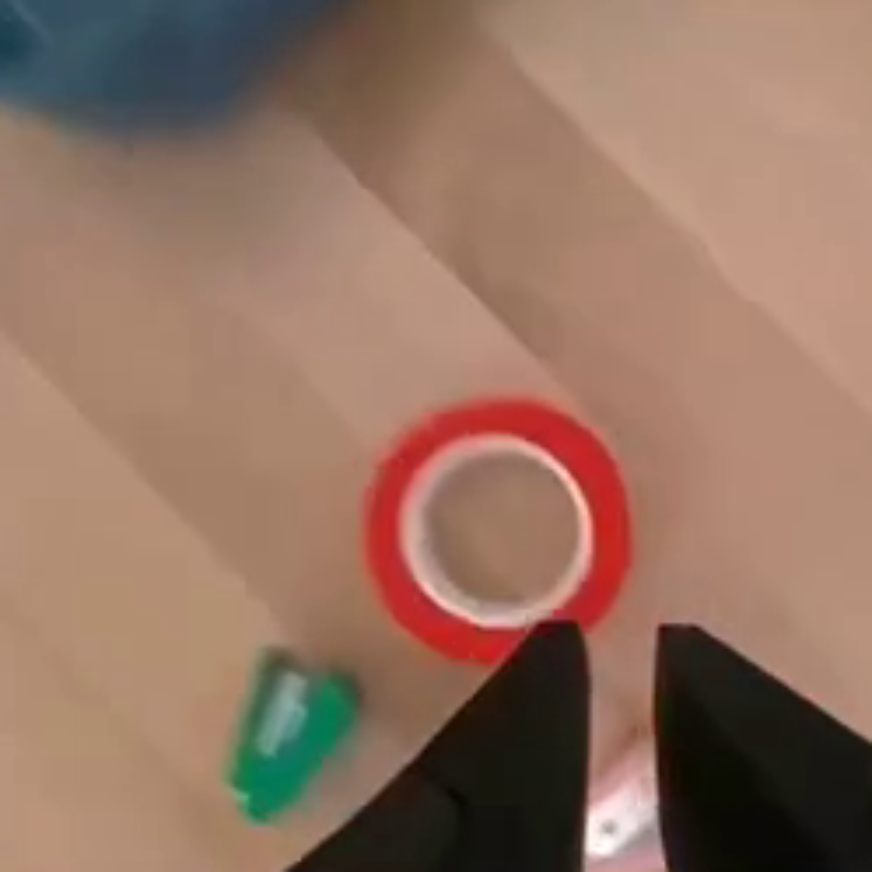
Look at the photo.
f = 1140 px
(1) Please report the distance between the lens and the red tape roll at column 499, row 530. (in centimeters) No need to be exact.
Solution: I'd estimate 29 centimeters.
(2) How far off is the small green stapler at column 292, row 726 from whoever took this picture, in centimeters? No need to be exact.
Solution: It's roughly 27 centimeters from the lens.
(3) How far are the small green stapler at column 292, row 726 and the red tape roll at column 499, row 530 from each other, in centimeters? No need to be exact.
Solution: 7 centimeters
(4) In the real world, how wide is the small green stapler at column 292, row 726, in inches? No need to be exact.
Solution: Approximately 1 inch.
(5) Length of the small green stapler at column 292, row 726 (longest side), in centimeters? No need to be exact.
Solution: About 4 centimeters, I think.
